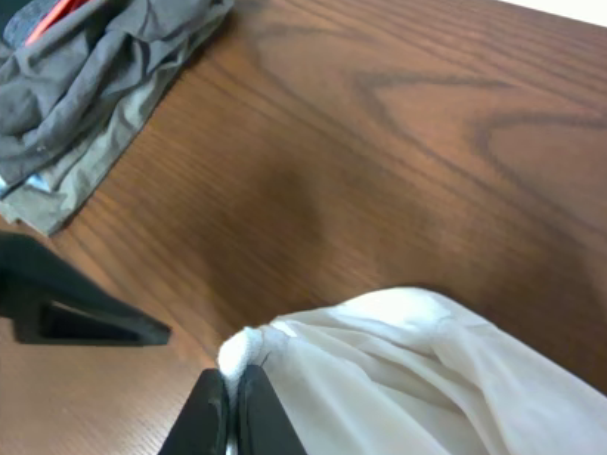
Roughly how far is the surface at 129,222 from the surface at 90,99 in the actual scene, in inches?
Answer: 4.0
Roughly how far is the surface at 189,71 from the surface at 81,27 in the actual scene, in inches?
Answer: 3.9
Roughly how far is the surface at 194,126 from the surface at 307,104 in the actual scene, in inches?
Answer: 3.8
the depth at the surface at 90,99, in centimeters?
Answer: 35.6
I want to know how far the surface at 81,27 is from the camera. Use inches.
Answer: 13.6
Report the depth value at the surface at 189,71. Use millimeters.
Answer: 416
